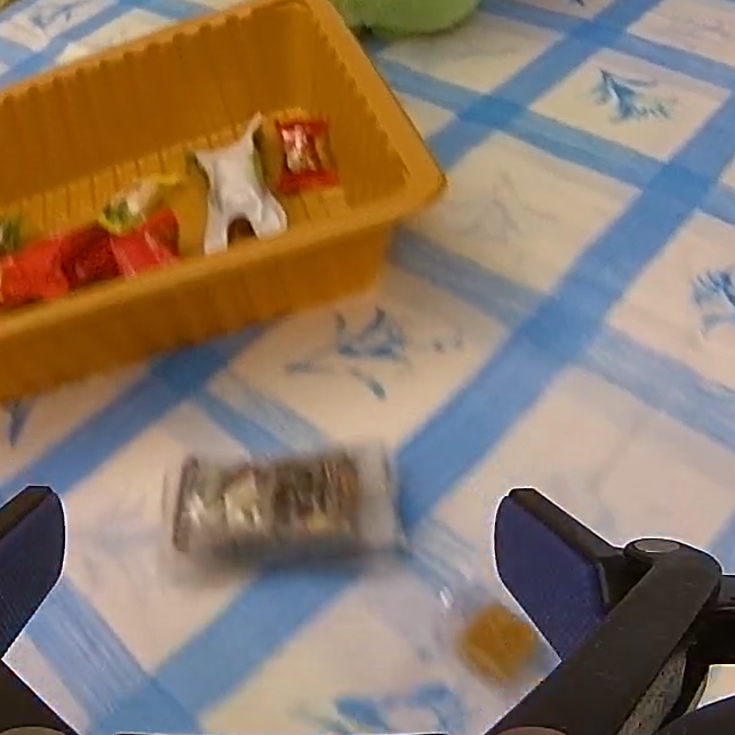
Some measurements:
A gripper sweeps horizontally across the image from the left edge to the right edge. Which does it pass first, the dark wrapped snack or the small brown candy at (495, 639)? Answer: the dark wrapped snack
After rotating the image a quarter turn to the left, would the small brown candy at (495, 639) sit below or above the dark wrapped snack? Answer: above
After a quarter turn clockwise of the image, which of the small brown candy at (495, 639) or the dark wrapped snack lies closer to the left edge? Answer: the small brown candy
